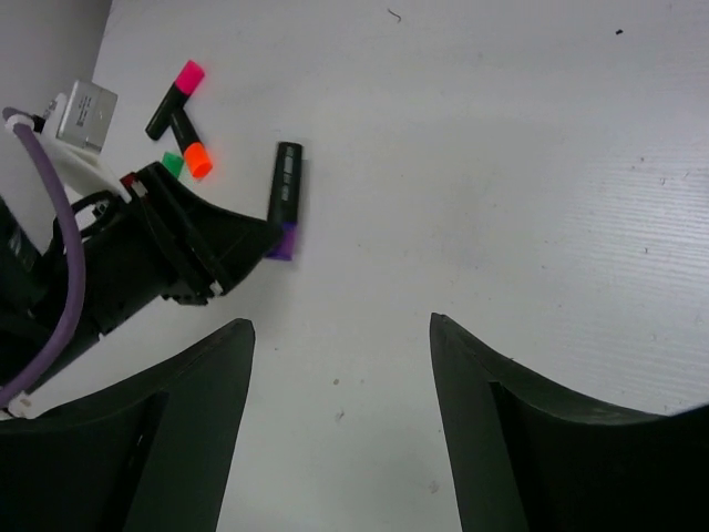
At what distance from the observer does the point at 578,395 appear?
0.267 ft

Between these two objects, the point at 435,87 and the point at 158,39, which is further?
the point at 158,39

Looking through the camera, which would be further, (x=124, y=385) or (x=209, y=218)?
(x=209, y=218)

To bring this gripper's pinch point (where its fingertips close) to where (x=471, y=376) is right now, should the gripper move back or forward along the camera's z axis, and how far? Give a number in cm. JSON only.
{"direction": "back", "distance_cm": 5.2}

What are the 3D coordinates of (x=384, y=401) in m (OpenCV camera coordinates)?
(0.022, 0.102, 0.338)

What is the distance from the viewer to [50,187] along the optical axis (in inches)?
8.83

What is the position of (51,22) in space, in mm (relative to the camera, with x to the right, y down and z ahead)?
(-448, -361, 636)

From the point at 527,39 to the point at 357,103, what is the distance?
146mm

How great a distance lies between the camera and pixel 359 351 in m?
0.35

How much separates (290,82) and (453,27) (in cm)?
16.7

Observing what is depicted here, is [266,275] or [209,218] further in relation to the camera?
[266,275]

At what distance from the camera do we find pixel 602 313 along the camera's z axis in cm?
27.4

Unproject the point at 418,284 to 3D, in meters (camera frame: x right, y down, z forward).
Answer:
(0.047, 0.012, 0.339)

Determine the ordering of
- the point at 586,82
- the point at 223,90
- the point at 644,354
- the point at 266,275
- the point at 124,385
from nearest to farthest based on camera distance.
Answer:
the point at 124,385 < the point at 644,354 < the point at 586,82 < the point at 266,275 < the point at 223,90

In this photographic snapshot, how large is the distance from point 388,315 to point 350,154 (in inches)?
5.76

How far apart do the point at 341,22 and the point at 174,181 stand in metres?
0.24

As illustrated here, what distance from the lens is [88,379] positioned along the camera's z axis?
21.09 inches

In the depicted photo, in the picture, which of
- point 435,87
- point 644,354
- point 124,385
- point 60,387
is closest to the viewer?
point 124,385

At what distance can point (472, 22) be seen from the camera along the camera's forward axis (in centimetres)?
34.6

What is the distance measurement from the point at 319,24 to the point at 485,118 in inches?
8.21

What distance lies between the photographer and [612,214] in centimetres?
27.8

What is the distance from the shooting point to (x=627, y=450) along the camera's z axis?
0.04m

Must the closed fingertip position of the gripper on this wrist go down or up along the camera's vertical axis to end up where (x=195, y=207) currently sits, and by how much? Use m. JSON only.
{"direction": "up", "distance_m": 0.062}

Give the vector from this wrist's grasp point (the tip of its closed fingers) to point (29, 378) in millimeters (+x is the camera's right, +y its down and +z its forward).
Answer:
(-167, 38, 79)

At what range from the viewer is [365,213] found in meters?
0.37

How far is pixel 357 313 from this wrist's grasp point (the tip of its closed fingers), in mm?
213

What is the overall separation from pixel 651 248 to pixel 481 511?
9.48 inches
